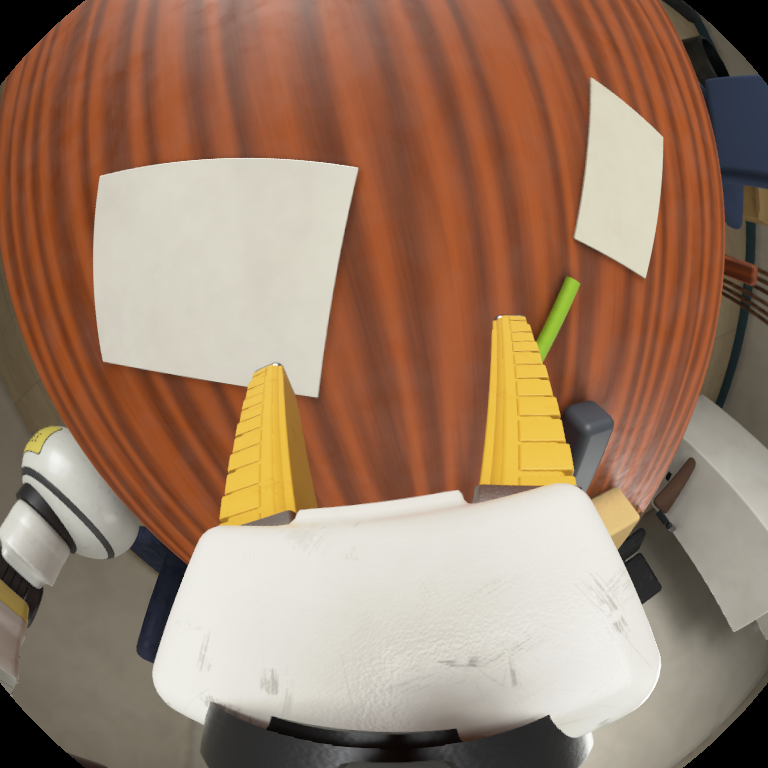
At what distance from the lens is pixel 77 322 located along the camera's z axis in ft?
0.642

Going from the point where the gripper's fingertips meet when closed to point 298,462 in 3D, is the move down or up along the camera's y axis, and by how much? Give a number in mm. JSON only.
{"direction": "down", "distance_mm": 43}

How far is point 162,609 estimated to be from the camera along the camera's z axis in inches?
22.93

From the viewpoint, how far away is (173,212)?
0.170 meters

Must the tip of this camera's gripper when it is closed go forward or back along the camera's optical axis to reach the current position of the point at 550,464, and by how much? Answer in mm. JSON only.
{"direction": "back", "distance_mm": 108}

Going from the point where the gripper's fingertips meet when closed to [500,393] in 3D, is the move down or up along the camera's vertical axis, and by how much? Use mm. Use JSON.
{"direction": "down", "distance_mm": 18}

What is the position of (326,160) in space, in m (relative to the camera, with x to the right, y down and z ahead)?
(-0.043, -0.168, 0.173)

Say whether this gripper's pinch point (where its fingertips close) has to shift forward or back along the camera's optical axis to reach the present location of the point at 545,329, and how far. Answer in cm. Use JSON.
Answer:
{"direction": "forward", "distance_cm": 7.8}

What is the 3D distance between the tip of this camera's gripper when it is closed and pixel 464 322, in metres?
0.111

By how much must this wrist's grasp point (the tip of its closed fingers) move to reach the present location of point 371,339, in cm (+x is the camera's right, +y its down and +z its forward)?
(-1.3, -2.3, 7.9)

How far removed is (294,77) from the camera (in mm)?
132

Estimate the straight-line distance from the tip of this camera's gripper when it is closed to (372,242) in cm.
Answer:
10.4

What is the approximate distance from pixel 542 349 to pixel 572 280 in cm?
7.3

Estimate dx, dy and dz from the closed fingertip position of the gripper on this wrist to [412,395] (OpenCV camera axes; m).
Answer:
(0.024, 0.025, 0.109)

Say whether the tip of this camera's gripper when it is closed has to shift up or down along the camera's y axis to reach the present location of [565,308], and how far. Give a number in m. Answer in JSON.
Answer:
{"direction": "up", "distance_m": 0.056}

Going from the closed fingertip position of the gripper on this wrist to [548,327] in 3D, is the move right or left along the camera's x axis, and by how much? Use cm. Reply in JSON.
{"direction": "right", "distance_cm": 15.2}

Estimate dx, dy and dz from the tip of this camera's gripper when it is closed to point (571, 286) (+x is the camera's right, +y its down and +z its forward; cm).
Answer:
(17.0, -7.5, 5.4)

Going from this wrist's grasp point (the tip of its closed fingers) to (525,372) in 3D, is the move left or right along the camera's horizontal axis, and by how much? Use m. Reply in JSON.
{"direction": "right", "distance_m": 0.047}
